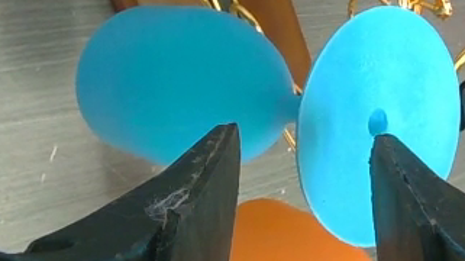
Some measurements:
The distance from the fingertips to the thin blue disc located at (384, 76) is 4 centimeters.
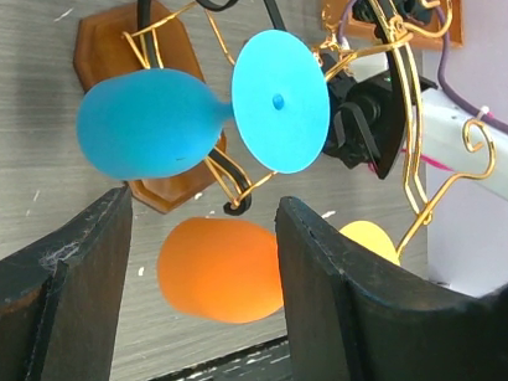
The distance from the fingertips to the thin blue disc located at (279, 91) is 12 centimeters.
